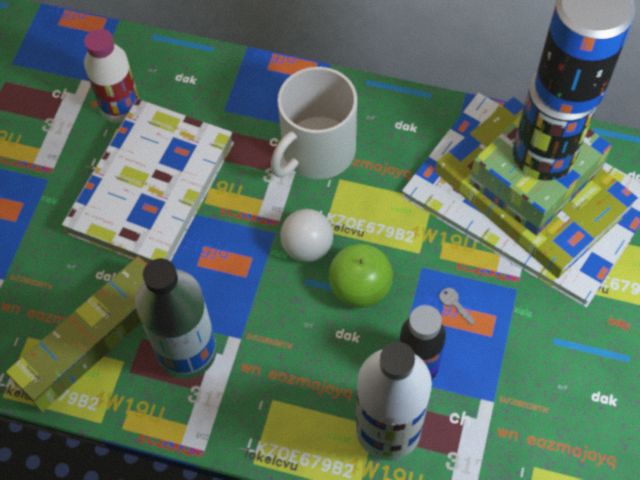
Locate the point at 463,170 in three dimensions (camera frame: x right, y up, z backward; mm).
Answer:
(157, 76, -1171)

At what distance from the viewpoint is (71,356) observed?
1.081 metres

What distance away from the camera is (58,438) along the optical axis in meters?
1.925

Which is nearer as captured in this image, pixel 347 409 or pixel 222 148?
pixel 347 409

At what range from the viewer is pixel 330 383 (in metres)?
1.103

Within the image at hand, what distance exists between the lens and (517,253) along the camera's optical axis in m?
1.151

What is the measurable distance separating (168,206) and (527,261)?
39.6 centimetres

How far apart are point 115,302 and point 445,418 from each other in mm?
360

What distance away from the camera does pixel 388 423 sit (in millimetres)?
958

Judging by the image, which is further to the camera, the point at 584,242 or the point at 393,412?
the point at 584,242

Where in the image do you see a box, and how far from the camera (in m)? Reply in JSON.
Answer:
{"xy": [80, 339], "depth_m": 1.089}

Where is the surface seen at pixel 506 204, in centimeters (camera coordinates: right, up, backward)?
(19.8, 3.8, -113.2)

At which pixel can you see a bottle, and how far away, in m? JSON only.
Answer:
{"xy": [392, 401], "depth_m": 0.930}

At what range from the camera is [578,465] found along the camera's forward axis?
1060 millimetres

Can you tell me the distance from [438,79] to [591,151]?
2.067 feet

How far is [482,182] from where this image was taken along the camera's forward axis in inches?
44.80

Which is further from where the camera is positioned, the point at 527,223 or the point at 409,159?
the point at 409,159

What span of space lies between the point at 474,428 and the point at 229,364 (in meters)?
0.260

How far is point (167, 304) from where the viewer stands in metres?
0.971
